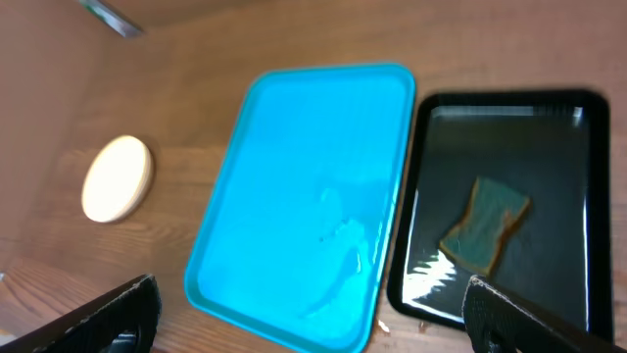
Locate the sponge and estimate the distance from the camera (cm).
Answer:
[486, 235], 32.4 cm

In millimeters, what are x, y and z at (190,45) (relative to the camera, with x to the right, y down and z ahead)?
(-289, -312, 761)

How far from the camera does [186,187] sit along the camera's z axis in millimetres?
588

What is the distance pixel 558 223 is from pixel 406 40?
325 millimetres

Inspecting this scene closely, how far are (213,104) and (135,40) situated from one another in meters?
0.469

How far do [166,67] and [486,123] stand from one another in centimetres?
71.7

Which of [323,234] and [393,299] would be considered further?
[323,234]

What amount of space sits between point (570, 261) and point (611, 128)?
150mm

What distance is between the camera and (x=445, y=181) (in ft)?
1.254

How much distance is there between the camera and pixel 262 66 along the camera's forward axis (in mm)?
617

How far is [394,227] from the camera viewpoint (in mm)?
390

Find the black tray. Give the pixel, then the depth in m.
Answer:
[558, 147], 0.343 m

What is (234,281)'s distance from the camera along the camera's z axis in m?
0.469

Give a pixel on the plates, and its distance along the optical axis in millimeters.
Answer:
(117,178), 652 millimeters

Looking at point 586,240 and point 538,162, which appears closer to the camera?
point 586,240

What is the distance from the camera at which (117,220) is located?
2.110 ft

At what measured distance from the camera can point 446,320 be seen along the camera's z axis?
0.333 metres

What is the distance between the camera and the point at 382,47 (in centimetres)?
50.5

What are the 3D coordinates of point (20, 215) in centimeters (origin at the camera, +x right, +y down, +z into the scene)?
(-74.4, 10.2, 80.6)

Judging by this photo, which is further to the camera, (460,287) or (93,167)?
(93,167)
